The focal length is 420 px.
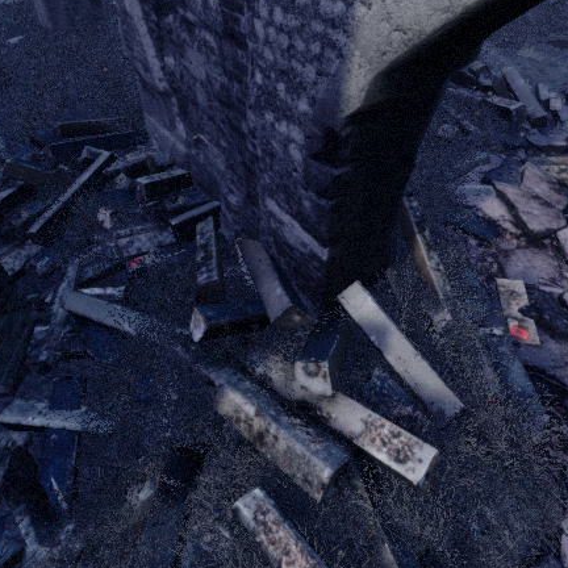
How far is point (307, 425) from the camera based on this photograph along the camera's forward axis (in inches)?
105

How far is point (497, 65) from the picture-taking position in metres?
6.67

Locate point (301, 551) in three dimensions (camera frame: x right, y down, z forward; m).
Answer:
(0.09, 1.35, 2.35)

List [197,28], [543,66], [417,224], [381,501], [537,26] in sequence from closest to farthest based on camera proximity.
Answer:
[381,501], [197,28], [417,224], [543,66], [537,26]

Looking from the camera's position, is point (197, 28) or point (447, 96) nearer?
point (197, 28)

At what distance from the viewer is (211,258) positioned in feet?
11.1

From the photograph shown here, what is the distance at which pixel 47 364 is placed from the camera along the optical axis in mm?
3272

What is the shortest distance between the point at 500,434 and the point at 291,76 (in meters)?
2.63

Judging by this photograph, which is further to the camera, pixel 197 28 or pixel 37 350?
pixel 37 350

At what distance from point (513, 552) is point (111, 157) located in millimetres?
4732

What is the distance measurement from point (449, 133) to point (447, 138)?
0.07 metres

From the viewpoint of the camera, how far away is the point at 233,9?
7.70 feet

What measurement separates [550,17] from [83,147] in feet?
31.2

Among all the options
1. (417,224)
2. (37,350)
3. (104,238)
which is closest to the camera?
(37,350)

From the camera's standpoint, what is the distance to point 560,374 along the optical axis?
132 inches

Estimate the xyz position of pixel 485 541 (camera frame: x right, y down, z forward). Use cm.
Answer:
(109, 137, 249)

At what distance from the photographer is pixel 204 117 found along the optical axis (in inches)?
140

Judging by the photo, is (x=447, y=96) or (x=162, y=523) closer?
(x=162, y=523)

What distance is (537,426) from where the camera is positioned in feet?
9.56

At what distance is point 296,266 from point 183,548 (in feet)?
6.22

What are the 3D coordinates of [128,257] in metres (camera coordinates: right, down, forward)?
(-1.50, -0.28, 3.99)

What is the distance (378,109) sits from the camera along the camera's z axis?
7.03 ft

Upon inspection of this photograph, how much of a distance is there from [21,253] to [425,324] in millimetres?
3718
